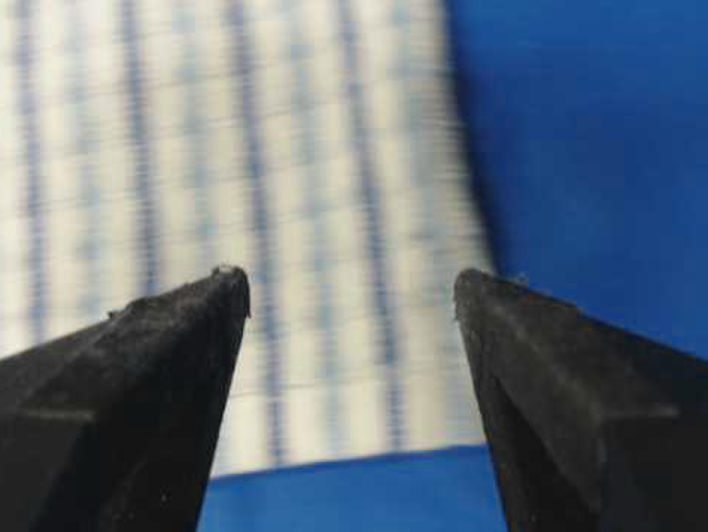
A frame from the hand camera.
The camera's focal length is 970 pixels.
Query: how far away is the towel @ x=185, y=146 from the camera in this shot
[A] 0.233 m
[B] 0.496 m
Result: [A]
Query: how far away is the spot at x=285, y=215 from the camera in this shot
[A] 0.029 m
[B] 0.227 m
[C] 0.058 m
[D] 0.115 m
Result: [B]
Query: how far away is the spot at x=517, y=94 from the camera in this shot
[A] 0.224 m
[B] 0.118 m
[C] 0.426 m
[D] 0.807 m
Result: [A]
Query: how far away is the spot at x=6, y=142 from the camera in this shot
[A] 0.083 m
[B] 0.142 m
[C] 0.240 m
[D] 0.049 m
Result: [C]
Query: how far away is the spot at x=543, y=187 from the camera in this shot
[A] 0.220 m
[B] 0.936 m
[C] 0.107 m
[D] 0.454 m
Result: [A]
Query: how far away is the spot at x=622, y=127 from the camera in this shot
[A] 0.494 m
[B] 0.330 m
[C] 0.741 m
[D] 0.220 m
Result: [D]
